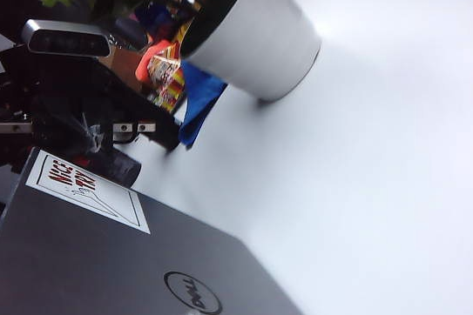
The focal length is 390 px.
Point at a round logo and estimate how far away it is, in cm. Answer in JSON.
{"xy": [192, 292], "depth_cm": 23.3}
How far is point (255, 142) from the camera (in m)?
0.530
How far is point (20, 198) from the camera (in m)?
0.220
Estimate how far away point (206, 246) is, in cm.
32.9
